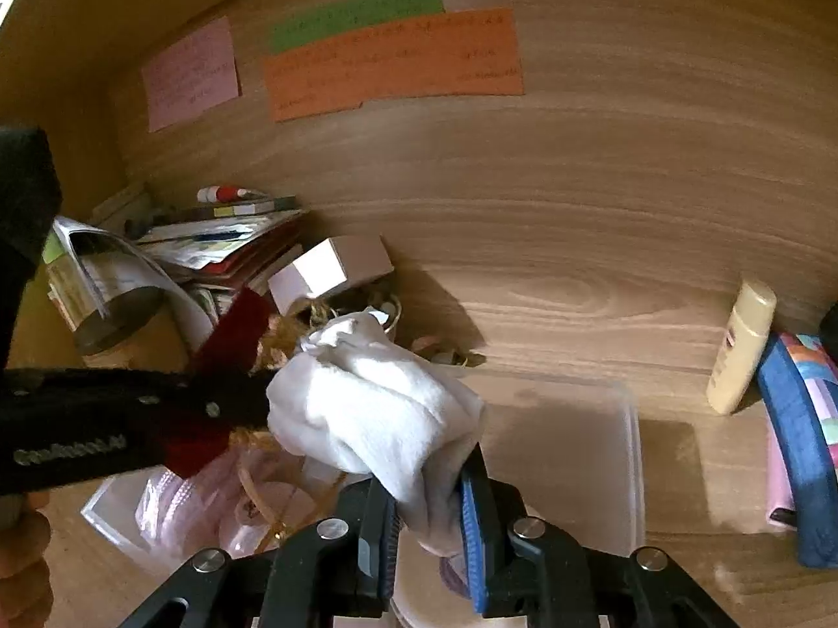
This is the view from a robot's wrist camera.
Operator: Is the white box at <341, 262> narrow enough to fit between gripper fingers opened all the way to 8 cm? Answer yes or no.
Robot: yes
Operator: Horizontal direction for moving the cream tube to the white box at <341, 262>? (left/right)
Robot: left
